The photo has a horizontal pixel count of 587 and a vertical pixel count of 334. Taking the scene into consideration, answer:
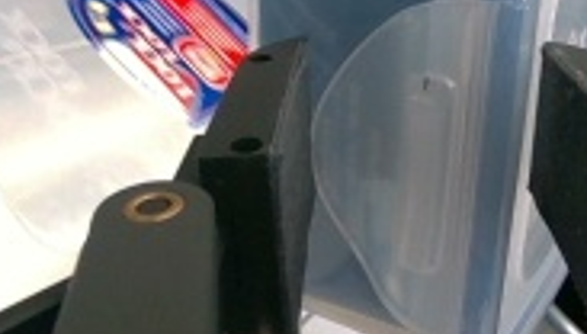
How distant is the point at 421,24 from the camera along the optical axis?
0.119 metres

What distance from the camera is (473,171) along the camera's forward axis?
0.117m

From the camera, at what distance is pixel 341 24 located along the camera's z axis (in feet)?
0.443

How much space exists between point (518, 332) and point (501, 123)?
6.0 cm

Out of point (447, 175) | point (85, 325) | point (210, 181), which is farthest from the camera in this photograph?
point (447, 175)

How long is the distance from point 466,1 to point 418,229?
45 mm

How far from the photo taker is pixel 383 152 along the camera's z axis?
5.30 inches

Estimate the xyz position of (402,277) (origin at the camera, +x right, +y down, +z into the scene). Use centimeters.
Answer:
(2.3, 2.2, 14.2)

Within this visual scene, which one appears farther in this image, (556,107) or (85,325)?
(556,107)

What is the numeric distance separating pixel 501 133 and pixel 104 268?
0.070 metres

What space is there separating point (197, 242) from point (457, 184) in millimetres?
62

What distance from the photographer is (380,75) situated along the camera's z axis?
0.129m

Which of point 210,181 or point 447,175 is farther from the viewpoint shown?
point 447,175

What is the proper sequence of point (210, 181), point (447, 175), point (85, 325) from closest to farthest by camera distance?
1. point (85, 325)
2. point (210, 181)
3. point (447, 175)

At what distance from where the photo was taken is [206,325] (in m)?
0.061

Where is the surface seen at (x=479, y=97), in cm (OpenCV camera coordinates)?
(3.1, -1.1, 11.3)

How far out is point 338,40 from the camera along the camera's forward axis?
0.449 feet

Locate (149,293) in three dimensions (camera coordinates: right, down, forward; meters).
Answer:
(-0.013, 0.011, 0.065)

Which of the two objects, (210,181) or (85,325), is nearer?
(85,325)

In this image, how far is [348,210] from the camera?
0.487 ft

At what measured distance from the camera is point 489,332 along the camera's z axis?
0.441ft
